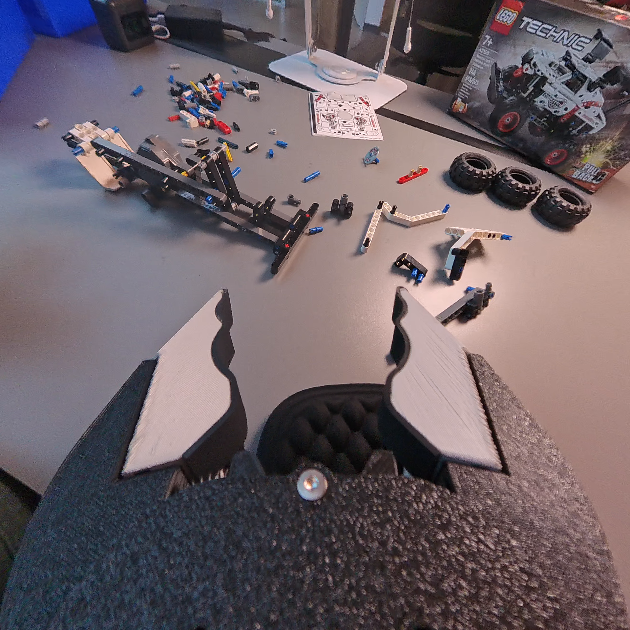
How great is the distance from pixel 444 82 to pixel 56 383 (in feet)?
10.463

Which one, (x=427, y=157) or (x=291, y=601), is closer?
(x=291, y=601)

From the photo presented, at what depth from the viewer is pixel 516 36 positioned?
0.355 meters

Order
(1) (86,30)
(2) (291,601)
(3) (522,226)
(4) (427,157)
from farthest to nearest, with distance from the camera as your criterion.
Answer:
(1) (86,30)
(4) (427,157)
(3) (522,226)
(2) (291,601)

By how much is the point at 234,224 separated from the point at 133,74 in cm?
38.4

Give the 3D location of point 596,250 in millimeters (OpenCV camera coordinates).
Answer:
(333, -76, 313)

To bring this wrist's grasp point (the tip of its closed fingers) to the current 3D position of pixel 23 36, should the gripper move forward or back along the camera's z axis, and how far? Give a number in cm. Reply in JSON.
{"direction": "forward", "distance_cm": 25.2}

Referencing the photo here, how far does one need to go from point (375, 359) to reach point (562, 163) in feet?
1.409

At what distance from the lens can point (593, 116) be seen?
0.336 m

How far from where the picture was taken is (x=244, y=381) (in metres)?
0.195

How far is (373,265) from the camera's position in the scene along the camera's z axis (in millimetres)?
266

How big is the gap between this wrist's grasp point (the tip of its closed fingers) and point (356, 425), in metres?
0.091

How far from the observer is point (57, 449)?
0.162m

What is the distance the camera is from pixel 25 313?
20.4 cm

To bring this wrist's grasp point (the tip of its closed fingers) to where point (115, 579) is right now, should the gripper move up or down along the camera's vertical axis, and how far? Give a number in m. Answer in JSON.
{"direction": "down", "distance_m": 0.055}

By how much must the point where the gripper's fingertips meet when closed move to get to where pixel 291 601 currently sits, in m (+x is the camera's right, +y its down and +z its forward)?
(-0.003, 0.056, -0.114)

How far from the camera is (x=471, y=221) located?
317 millimetres

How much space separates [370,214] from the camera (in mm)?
306

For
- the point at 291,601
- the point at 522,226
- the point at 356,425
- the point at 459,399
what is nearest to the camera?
the point at 291,601

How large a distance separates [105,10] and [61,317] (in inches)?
20.93

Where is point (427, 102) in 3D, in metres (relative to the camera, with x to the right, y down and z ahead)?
(0.202, -0.383, 0.476)

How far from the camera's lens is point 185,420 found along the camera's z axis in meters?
0.068

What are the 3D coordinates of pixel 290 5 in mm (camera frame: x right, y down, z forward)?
(-287, -3596, 3066)

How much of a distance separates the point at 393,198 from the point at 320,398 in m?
0.265

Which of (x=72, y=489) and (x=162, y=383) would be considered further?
(x=162, y=383)
